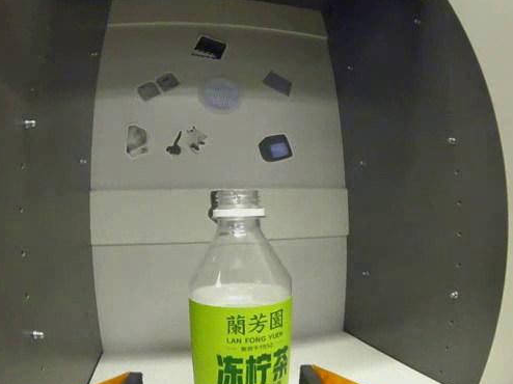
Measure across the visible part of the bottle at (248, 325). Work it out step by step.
True size ≈ 5.7 cm
Opposite edges: (190, 325), (291, 325)
Size in pixels = 291 − 190 = 101 px
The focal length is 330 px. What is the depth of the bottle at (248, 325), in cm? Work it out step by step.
Distance = focal length × true size / size in pixels = 330 × 5.7 / 101 = 18.6 cm
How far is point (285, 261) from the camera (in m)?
0.424
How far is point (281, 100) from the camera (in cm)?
43.3
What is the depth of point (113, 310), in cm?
39.8
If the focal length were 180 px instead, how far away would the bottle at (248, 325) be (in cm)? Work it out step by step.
Distance = focal length × true size / size in pixels = 180 × 5.7 / 101 = 10.2 cm
